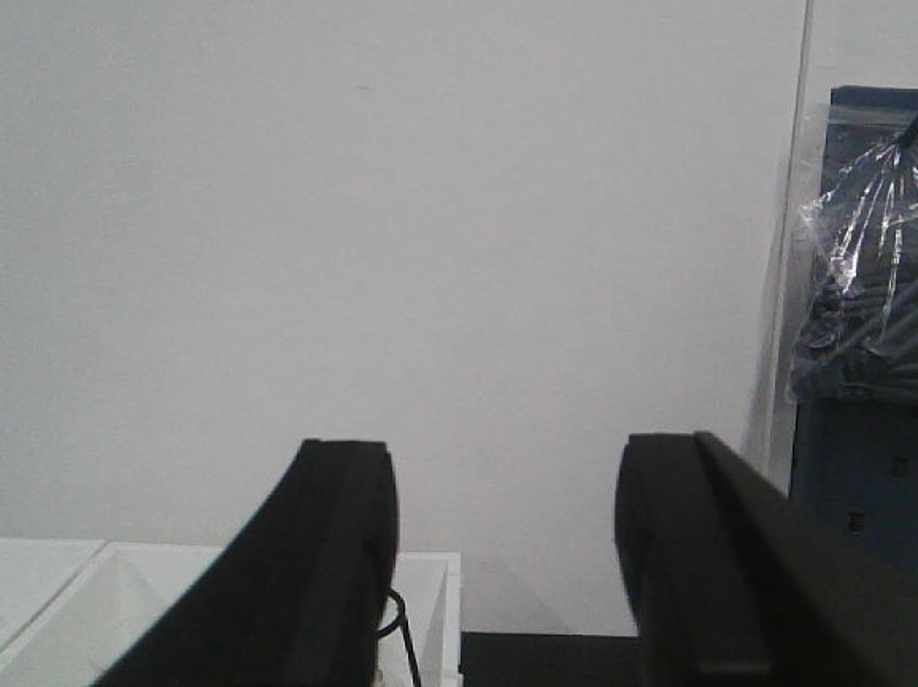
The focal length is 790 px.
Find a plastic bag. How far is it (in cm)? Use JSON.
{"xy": [906, 219], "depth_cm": 68.6}
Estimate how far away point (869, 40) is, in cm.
71.8
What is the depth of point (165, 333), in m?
0.743
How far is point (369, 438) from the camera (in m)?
0.763
